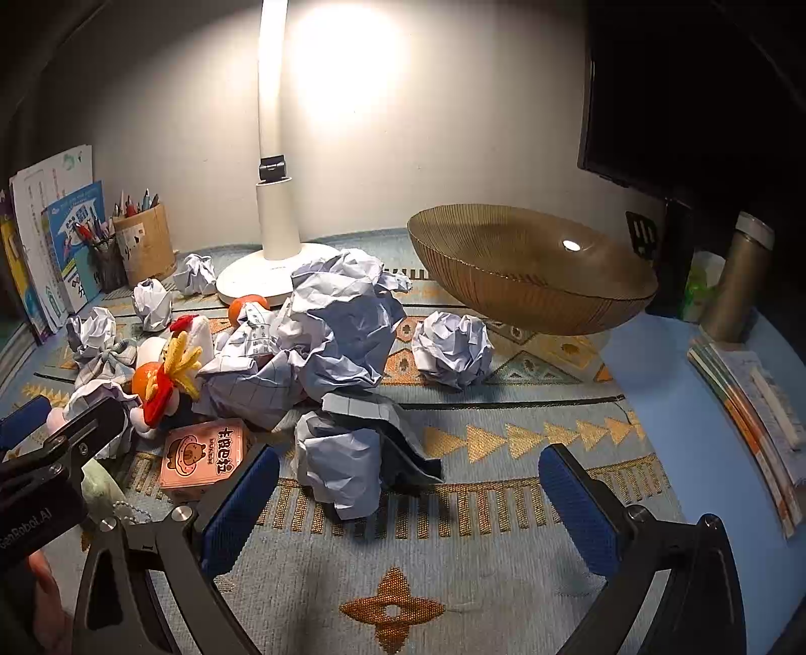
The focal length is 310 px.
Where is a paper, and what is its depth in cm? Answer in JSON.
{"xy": [452, 348], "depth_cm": 19.8}
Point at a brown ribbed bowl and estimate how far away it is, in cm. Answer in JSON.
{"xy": [505, 260], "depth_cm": 38.1}
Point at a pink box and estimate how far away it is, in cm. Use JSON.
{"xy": [202, 453], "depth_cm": 13.9}
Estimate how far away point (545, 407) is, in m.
0.202
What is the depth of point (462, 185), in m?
0.373
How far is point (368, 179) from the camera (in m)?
0.368
